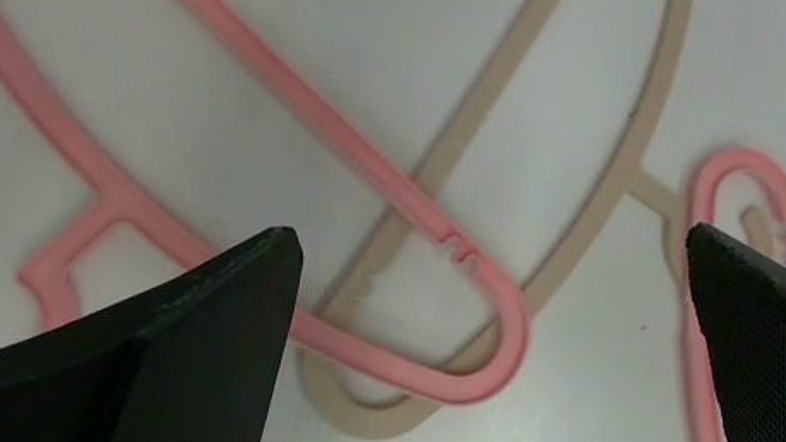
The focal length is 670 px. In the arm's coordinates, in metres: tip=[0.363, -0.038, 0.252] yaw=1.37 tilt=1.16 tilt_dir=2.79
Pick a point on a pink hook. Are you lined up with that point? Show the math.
Pink hook: at (122, 203)
Spot straight below the gripper: (355, 297)
Offset right in the picture ≈ -0.118 m
Offset up in the picture ≈ 0.044 m
Picture right, in the arm's axes = (cos(yaw), sin(yaw)) = (cos(1.37), sin(1.37)) = (0.199, 0.980)
Picture up, in the arm's axes = (-sin(yaw), cos(yaw)) = (-0.980, 0.199)
Move = offset right × picture right + offset up × picture up = -0.118 × (0.199, 0.980) + 0.044 × (-0.980, 0.199) = (-0.067, -0.107) m
New position = tip + move = (0.363, -0.038) + (-0.067, -0.107) = (0.296, -0.145) m
Length of the move = √((-0.067)² + (-0.107)²) = 0.126 m
Lined up (within 0.02 m)? 0.126 ≥ 0.02, so no
